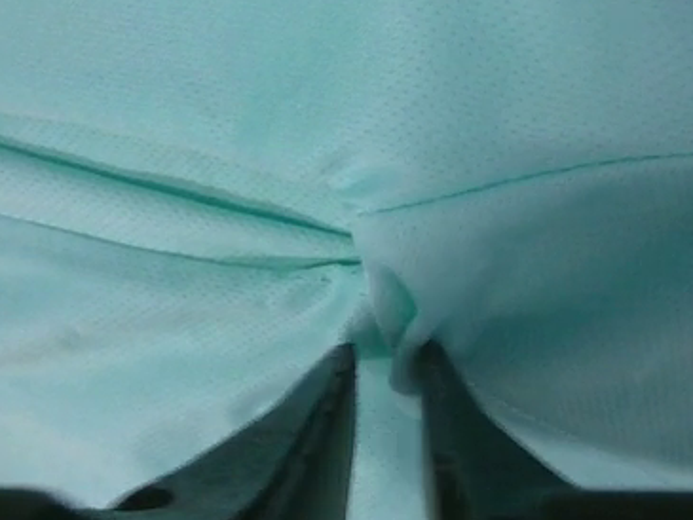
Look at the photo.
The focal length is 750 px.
How far from the camera would you say the spot at pixel (597,122) is?
The depth is 0.110 m.
Which is closer: the spot at pixel (74,405), the spot at pixel (659,141)?
It looks like the spot at pixel (659,141) is nearer.
So how far away from us is the spot at pixel (19,211) in this picture?
The depth is 0.161 m.
From where this photo was taken, how far away is the spot at pixel (363,357)?
0.149 m or so.
Estimate the camera's range to the spot at pixel (312,517).
It's roughly 0.088 m from the lens.
What's the distance from my viewpoint to the spot at pixel (192,365)?
It's about 0.165 m away.
Quick check: how far is the spot at pixel (19,211) from the spot at pixel (312,517)?
They're about 0.105 m apart.
